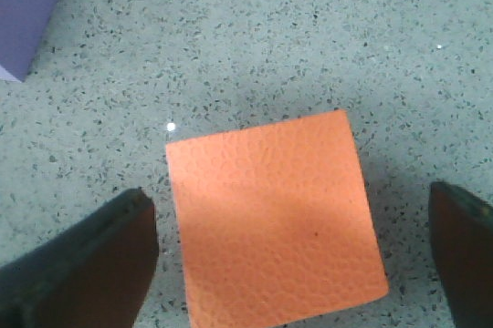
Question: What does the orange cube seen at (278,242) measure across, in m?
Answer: 0.056 metres

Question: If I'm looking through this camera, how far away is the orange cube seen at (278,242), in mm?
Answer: 132 millimetres

